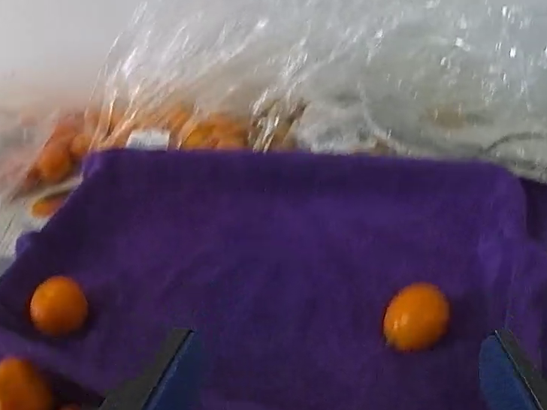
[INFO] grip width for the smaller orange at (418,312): 1.3 in
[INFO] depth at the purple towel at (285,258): 11.9 in
